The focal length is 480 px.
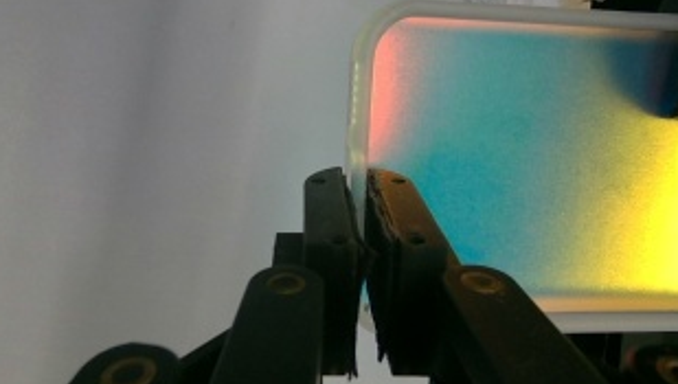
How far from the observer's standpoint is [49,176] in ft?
0.575

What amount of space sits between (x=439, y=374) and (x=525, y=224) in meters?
0.050

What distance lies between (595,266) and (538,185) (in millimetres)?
25

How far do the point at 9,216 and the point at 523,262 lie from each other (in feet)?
0.566

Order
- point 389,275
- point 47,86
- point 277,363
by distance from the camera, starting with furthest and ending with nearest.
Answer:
point 47,86, point 389,275, point 277,363

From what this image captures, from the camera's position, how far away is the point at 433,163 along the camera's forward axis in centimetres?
10.7

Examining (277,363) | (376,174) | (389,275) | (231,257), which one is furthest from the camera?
(231,257)

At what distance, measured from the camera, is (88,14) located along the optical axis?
0.182 meters

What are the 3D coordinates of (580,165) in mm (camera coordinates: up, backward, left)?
(6, -108, -53)

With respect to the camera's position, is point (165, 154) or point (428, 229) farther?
point (165, 154)

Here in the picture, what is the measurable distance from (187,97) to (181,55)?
0.019 m

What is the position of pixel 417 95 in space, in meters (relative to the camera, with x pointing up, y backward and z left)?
(0.021, -0.102, -0.017)

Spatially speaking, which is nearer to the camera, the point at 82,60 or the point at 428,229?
the point at 428,229

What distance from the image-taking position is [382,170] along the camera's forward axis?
0.103 metres

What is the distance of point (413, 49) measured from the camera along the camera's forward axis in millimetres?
100

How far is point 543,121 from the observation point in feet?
0.342

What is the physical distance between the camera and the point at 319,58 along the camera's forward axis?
256 millimetres

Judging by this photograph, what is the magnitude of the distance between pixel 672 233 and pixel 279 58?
18.3cm

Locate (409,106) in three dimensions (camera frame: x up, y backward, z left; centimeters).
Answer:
(1.8, -10.2, -1.5)

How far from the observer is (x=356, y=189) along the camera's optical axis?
3.88 inches

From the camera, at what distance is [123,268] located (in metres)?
0.194

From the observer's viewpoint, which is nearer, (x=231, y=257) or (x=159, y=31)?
(x=159, y=31)

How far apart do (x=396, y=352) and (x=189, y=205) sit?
0.505 ft
